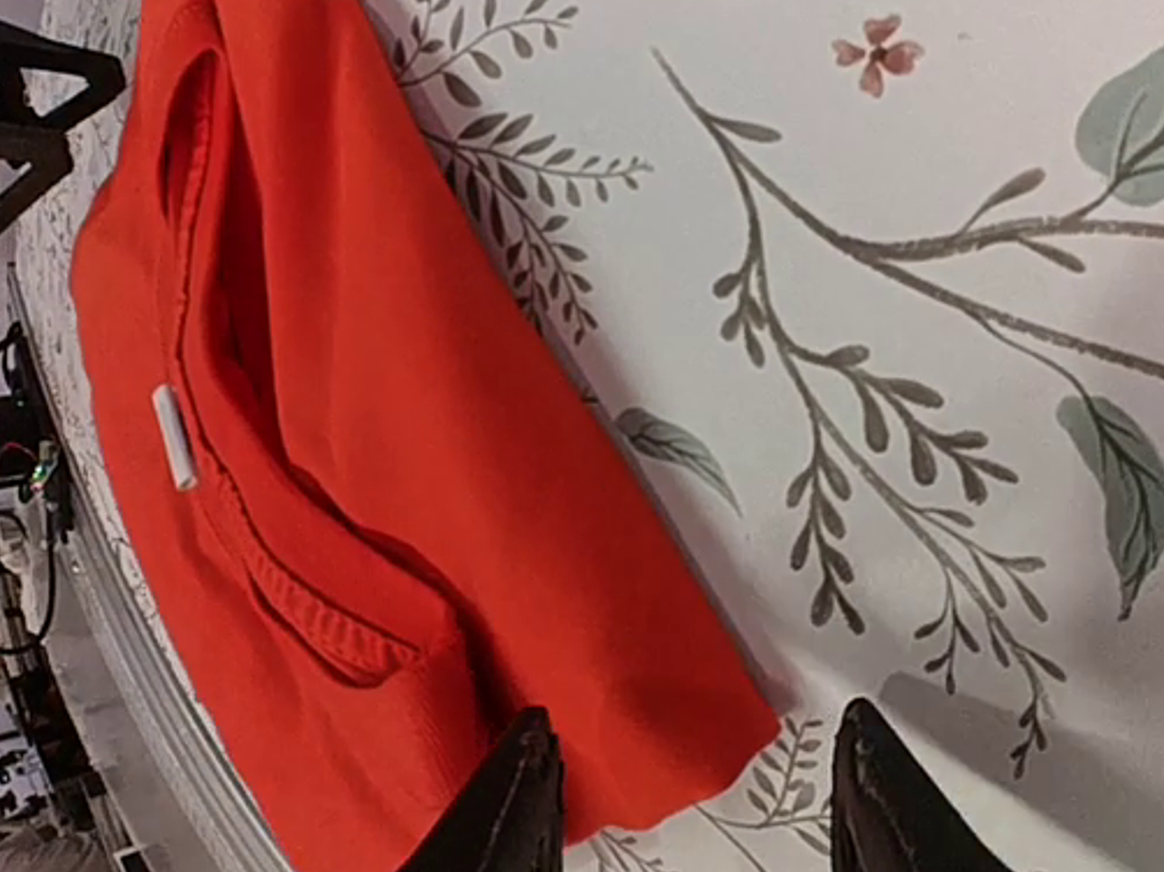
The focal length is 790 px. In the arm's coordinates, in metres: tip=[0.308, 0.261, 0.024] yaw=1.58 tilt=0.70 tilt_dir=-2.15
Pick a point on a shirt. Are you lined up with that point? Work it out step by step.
Shirt: at (330, 386)
Where the gripper would land, going straight down: (775, 671)
Error right in the picture ~ -0.086 m
Error up in the picture ~ 0.040 m
Picture right, in the arm's axes = (cos(yaw), sin(yaw)) = (cos(1.58), sin(1.58)) = (-0.009, 1.000)
Picture up, in the arm's axes = (-sin(yaw), cos(yaw)) = (-1.000, -0.009)
Move = error right * picture right + error up * picture up = -0.086 * (-0.009, 1.000) + 0.040 * (-1.000, -0.009) = (-0.039, -0.086) m
New position = tip + move = (0.308, 0.261) + (-0.039, -0.086) = (0.269, 0.175) m
Distance to move = sqrt((-0.039)**2 + (-0.086)**2) = 0.094 m
Lined up (within 0.02 m)? 0.094 >= 0.02, so no
